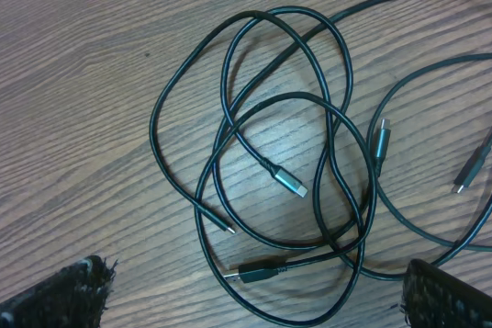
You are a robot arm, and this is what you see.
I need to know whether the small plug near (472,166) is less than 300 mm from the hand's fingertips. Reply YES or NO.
YES
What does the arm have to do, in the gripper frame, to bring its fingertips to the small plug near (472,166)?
154 mm to the right / 21 mm down / 126 mm forward
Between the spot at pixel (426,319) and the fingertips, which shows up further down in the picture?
the spot at pixel (426,319)
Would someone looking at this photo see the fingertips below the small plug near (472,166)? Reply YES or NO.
YES
